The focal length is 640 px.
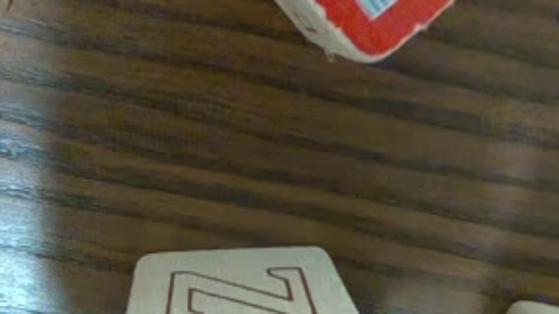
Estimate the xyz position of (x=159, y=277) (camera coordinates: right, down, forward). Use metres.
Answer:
(-0.017, 0.017, 0.088)

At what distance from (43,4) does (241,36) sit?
0.093ft

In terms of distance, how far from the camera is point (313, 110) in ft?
0.314

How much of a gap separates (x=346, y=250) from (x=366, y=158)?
0.049 ft

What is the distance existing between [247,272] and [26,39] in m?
0.046

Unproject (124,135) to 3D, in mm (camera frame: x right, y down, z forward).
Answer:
(-23, -3, 93)

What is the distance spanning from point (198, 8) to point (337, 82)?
2.3cm

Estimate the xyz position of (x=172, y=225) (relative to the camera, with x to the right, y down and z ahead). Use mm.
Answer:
(-17, 10, 97)

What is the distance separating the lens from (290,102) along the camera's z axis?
0.095m

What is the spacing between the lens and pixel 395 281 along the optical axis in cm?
10.4

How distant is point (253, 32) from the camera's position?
92 millimetres

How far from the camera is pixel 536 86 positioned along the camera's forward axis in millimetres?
99

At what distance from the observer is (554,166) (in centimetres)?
10.3

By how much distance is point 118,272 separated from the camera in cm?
9.8

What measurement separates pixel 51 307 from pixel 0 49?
41 mm

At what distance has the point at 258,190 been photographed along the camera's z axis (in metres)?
0.098

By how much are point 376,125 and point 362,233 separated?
1.7 centimetres

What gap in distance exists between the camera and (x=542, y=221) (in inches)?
4.13
